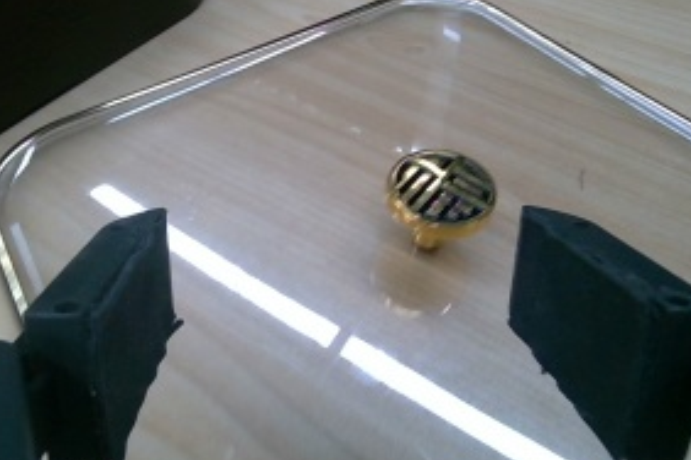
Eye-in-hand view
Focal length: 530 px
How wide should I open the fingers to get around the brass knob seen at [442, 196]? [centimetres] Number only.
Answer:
3.3
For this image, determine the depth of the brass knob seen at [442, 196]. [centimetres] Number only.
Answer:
15.9
